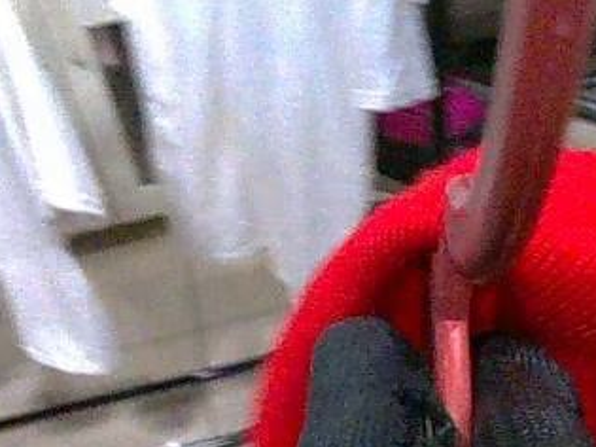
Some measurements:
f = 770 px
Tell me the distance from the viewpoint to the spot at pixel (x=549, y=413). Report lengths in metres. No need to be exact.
0.07
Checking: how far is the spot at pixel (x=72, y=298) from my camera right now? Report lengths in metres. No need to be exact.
0.77
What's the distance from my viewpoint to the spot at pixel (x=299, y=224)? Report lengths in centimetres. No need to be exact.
79
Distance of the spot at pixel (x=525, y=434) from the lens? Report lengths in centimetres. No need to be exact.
6
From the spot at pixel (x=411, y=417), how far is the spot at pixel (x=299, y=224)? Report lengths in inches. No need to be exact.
29
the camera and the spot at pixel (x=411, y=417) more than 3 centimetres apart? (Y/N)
Y
